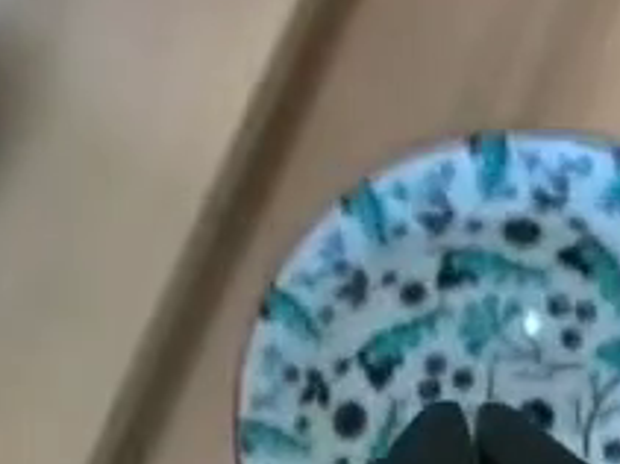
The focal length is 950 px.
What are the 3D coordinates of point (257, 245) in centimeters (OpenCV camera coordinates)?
(-1.4, 0.4, 27.0)

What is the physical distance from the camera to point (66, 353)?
0.785 feet

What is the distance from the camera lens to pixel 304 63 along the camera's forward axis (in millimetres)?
246

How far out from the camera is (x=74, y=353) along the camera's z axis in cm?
23.8

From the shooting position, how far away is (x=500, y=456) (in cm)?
8.8

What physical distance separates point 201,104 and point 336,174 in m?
0.05

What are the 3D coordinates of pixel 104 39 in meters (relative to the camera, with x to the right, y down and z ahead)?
(-0.051, -0.048, 0.251)

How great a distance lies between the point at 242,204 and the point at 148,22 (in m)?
0.05

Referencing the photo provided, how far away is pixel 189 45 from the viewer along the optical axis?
0.795ft

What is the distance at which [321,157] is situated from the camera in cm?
27.3

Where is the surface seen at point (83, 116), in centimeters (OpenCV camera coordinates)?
(-5.6, -2.9, 24.9)

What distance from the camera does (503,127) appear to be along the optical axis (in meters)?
0.26

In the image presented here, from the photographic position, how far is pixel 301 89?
25.1 cm

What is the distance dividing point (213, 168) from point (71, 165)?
39 mm

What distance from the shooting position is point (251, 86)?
0.23 meters
